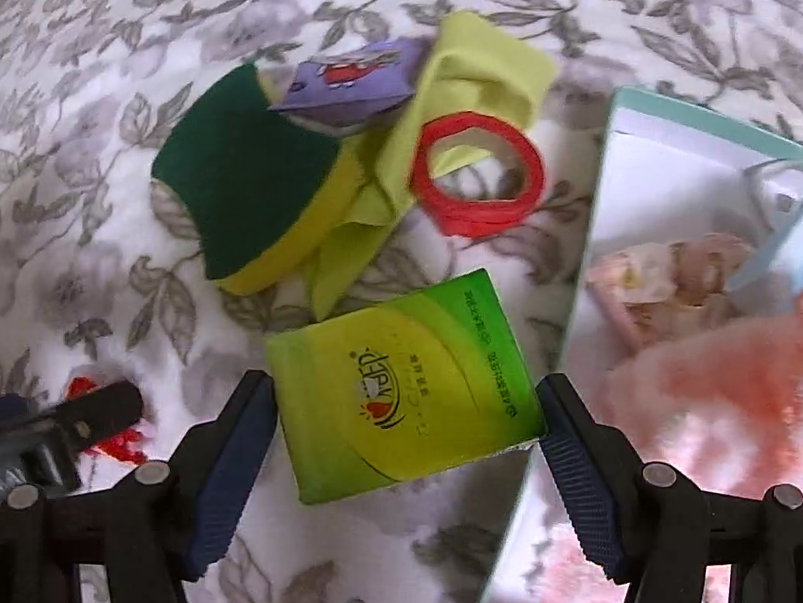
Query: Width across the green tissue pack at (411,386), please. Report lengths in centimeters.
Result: Close to 6.1 cm.
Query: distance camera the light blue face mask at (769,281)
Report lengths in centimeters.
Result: 12.1 cm from the camera.
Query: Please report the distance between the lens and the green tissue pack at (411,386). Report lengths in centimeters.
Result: It's roughly 11.1 cm from the lens.
